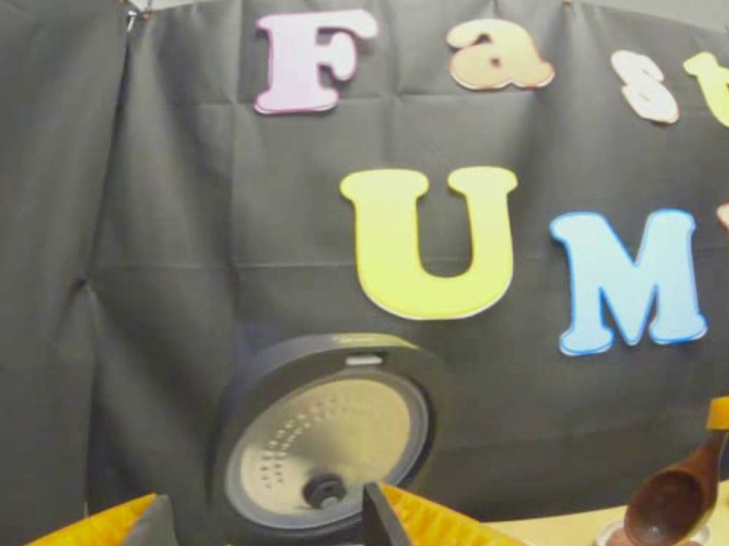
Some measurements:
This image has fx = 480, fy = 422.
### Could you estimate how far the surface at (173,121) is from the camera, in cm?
97.4

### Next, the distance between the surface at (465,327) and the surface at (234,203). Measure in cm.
55.1

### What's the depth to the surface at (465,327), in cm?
89.8

